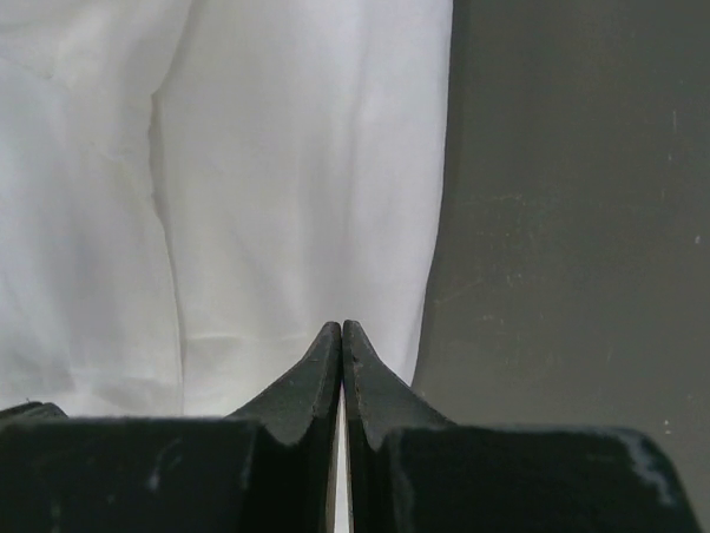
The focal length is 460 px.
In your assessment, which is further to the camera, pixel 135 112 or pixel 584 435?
pixel 135 112

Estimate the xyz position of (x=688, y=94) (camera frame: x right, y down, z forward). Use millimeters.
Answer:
(120, -62, 165)

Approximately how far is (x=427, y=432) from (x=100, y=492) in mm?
22

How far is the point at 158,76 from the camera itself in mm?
165

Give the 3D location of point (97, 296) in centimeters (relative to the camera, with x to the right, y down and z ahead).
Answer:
(-10.7, 1.2, 18.9)

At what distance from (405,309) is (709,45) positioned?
144 millimetres

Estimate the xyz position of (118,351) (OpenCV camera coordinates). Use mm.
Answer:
(-102, 37, 198)

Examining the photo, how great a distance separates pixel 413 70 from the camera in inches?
6.41

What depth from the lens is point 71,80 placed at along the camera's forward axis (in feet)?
0.543

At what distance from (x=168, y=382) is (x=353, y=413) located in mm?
150

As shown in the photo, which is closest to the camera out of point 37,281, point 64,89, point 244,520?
point 244,520

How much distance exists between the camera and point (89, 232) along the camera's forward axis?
0.181 metres

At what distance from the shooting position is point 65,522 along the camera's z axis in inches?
1.14

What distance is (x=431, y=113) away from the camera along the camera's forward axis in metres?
0.166

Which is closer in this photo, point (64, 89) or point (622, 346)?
point (64, 89)

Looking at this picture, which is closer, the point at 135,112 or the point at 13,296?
the point at 135,112

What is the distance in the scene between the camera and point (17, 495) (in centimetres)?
3.0

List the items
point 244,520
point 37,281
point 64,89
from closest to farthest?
point 244,520, point 64,89, point 37,281

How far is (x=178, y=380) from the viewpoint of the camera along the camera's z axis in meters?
0.202

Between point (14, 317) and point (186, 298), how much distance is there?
0.259 ft

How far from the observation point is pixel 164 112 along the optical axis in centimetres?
17.0

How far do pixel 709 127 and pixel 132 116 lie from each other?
21.2 centimetres
